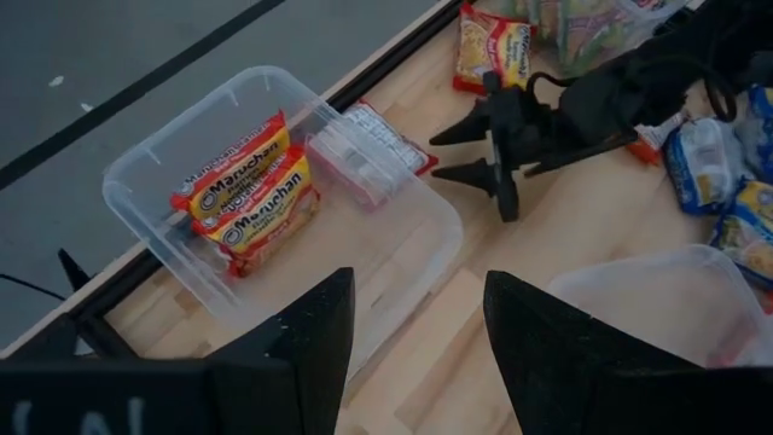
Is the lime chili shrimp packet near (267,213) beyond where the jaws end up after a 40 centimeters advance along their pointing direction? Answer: Nope.
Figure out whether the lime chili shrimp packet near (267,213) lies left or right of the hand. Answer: Left.
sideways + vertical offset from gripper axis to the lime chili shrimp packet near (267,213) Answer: 12.6 centimeters left, 6.4 centimeters down.
